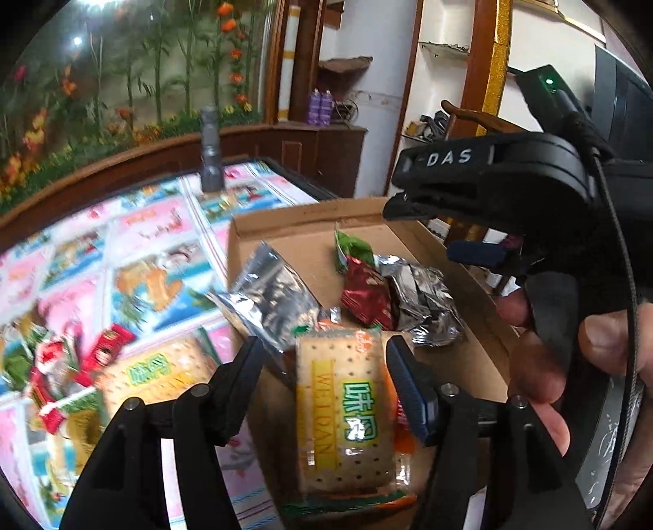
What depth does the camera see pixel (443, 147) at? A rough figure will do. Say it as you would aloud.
nine centimetres
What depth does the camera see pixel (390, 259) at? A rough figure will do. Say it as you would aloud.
twenty-three centimetres
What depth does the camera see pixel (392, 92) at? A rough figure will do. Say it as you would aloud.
one hundred seventeen centimetres
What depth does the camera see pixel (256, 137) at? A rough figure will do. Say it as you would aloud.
one hundred sixteen centimetres
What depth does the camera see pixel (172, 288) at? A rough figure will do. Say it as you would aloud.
twenty-two centimetres
